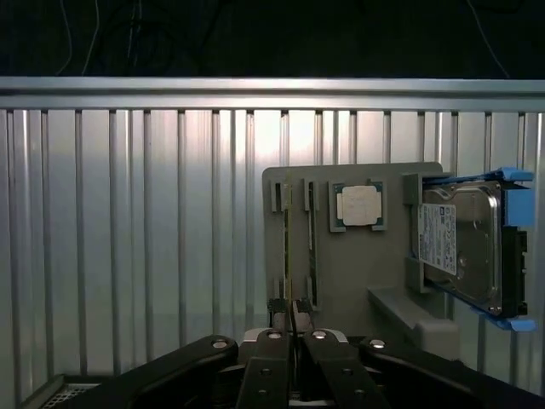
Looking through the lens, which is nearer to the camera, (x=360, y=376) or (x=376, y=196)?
(x=360, y=376)

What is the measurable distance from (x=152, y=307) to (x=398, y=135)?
351mm

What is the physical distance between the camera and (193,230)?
0.391 metres

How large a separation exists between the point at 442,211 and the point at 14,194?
46.8 centimetres

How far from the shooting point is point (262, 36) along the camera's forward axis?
3.762 ft

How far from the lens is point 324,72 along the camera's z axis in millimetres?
1157

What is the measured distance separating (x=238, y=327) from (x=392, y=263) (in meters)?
0.192

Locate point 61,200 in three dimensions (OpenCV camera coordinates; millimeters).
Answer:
(-246, -10, 389)

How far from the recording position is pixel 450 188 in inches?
11.75

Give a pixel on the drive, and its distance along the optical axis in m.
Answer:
(464, 248), 0.273 m

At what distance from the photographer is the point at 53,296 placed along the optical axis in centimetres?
39.1

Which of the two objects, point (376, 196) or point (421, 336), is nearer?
point (421, 336)

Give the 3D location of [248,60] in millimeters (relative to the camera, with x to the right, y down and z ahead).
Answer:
(-80, -508, 1146)

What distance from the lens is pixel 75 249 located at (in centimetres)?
39.0

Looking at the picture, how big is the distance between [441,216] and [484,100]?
0.181m

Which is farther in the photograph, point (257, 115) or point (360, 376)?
point (257, 115)

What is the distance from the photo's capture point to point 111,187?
390 millimetres

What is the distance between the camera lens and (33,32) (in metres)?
1.191

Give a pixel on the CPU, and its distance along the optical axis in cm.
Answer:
(358,207), 36.8 cm
